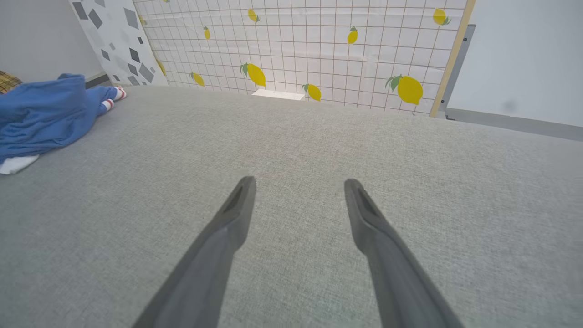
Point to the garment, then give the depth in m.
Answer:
(41, 116), 0.265 m

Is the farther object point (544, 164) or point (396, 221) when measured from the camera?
point (544, 164)

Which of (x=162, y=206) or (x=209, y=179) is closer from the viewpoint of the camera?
(x=162, y=206)

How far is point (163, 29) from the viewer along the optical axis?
97.4cm

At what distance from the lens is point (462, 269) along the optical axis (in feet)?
0.468

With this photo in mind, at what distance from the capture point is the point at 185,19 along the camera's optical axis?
2.960 feet

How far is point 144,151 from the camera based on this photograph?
0.267 m

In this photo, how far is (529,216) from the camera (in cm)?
17.0

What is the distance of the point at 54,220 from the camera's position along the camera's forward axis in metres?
0.198

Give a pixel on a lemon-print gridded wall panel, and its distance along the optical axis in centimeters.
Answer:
(319, 50), 77.5 centimeters

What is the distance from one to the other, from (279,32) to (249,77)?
239 millimetres

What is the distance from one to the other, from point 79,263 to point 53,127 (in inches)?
8.86

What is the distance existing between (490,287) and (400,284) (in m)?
0.124

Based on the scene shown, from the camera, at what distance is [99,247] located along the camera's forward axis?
17.4cm

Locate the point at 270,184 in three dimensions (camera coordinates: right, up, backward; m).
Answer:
(-0.020, -0.021, -0.211)

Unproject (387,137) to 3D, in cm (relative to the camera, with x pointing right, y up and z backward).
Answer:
(11.4, 3.0, -26.7)

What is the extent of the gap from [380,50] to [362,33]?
7.8 centimetres

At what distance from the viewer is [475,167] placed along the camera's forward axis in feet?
0.713

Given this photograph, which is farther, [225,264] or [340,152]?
[340,152]
